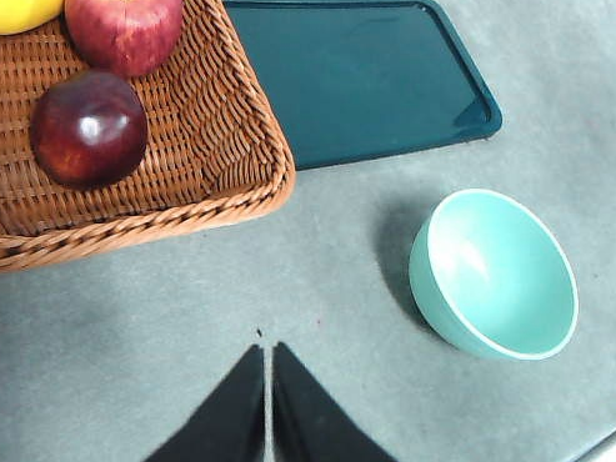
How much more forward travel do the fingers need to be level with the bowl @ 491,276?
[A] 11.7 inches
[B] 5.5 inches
[A] 11.7 inches
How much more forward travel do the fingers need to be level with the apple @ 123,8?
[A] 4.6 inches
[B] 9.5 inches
[B] 9.5 inches
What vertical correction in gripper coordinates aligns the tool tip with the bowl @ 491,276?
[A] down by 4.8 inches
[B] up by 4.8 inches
[A] down by 4.8 inches
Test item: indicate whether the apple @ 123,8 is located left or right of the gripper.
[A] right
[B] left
[B] left
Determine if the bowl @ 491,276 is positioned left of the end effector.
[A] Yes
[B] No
[B] No
